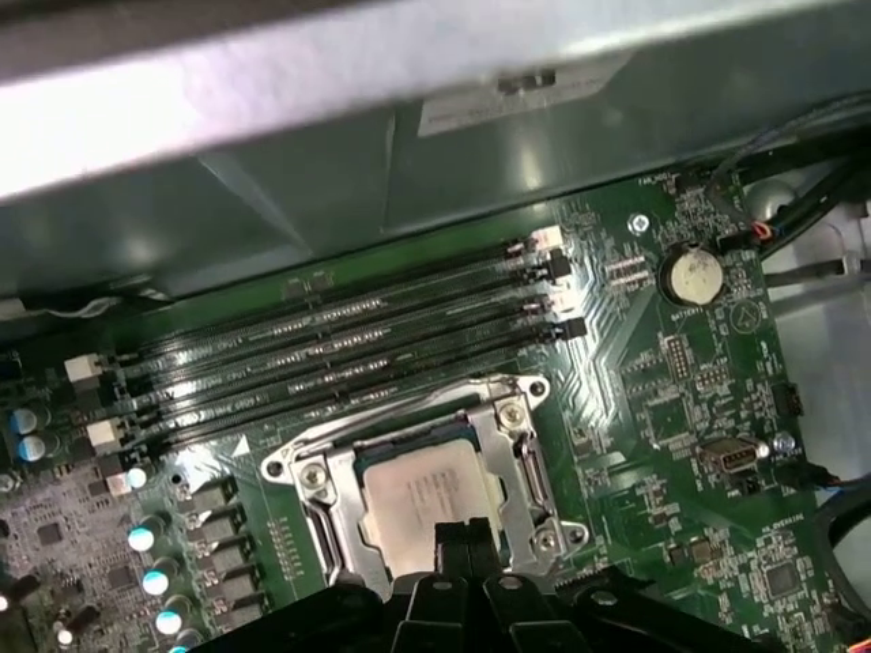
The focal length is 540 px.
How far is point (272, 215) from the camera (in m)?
0.113
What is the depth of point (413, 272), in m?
0.183
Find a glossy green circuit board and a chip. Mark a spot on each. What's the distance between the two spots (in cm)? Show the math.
Glossy green circuit board: pixel (663, 380), depth ≈ 19.8 cm
Chip: pixel (781, 578), depth ≈ 20.6 cm
Offset across the image ≈ 9.2 cm
Depth offset = 20.6 − 19.8 = 0.8 cm
Total distance = √(offset across the image² + depth offset²) = √(9.2² + 0.8²) = 9.2 cm
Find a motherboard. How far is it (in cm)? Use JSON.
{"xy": [558, 367], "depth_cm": 19.2}
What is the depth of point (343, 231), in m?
0.148
